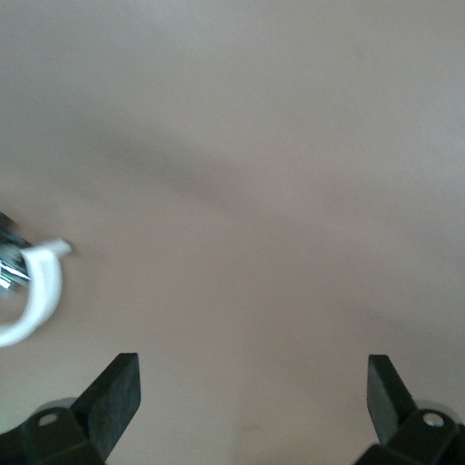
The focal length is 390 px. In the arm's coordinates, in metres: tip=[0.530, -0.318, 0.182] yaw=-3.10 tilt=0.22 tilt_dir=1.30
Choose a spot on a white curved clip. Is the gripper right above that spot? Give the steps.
White curved clip: at (42, 257)
Spot straight below the gripper: (280, 238)
Gap right in the picture ≈ -0.213 m
Gap up in the picture ≈ -0.012 m
Picture right, in the arm's axes = (cos(yaw), sin(yaw)) = (cos(-3.10), sin(-3.10)) = (-0.999, -0.042)
Picture up, in the arm's axes = (-sin(yaw), cos(yaw)) = (0.042, -0.999)
Move = gap right × picture right + gap up × picture up = -0.213 × (-0.999, -0.042) + (-0.012) × (0.042, -0.999) = (0.212, 0.021) m
Target = tip + move = (0.530, -0.318) + (0.212, 0.021) = (0.742, -0.297) m
Length of the move = √(0.212² + 0.021²) = 0.213 m
Lined up (within 0.02 m)? 0.213 ≥ 0.02, so no
